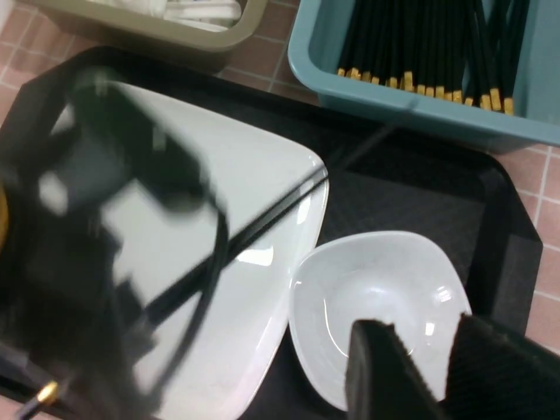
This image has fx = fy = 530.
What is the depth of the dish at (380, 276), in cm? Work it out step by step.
Actual size ≈ 12.9 cm
Opposite edges: (290, 327), (470, 310)
Size in pixels = √((470 - 290)² + (327 - 310)²) = 181 px
Depth = focal length · actual size / size in pixels = 530 · 12.9 / 181 = 37.8 cm
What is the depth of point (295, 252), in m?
0.419
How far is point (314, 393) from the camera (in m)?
0.394
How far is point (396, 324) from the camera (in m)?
0.400
